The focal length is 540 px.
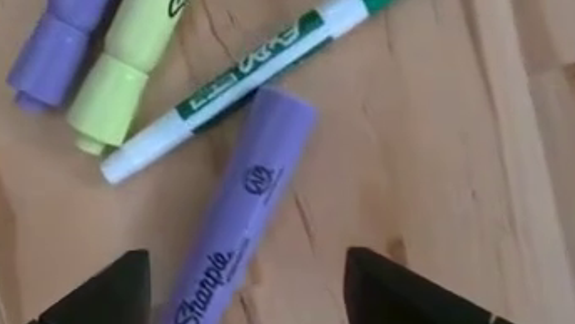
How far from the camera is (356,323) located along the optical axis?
100 mm

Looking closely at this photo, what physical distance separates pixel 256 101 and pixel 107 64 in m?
0.044

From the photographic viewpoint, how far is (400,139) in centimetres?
16.9

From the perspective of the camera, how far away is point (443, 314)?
79 mm

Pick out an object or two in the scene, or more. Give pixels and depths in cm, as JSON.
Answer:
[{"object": "purple marker", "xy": [223, 264], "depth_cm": 15.5}]

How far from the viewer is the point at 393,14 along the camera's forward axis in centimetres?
16.7

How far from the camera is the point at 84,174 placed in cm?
16.8

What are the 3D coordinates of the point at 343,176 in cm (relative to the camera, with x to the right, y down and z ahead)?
(1.6, 0.4, 17.0)

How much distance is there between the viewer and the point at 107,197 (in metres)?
0.169

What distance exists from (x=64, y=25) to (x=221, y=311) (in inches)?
3.79

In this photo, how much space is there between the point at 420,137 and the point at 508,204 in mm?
32

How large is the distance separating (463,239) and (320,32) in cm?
7.5

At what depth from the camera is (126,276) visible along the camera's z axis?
0.086 meters

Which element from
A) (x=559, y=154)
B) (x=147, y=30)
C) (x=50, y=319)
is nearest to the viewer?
(x=50, y=319)

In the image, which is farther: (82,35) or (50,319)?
(82,35)

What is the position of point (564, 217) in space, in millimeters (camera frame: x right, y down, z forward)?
(79, 17, 171)

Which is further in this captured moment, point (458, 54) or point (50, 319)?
point (458, 54)

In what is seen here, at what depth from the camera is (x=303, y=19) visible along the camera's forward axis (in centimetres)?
15.8
